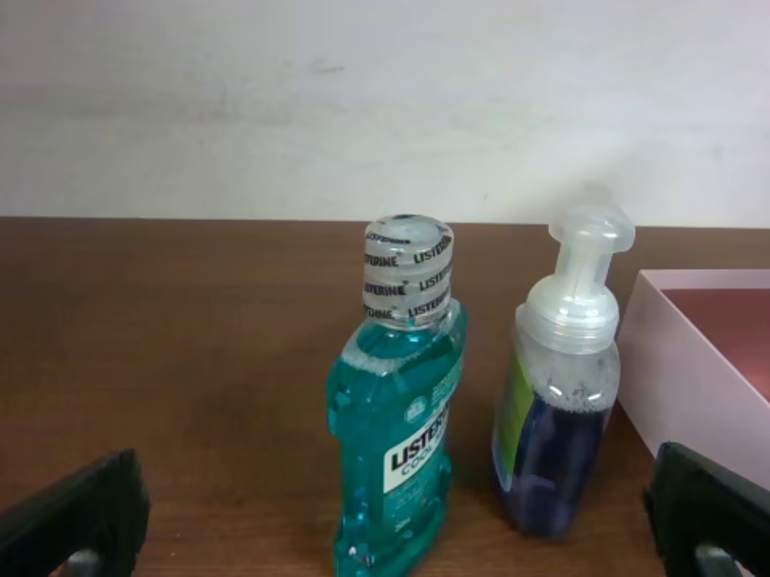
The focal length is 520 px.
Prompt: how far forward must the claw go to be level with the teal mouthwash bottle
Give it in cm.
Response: Roughly 7.9 centimetres.

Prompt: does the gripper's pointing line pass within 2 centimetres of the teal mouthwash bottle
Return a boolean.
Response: False

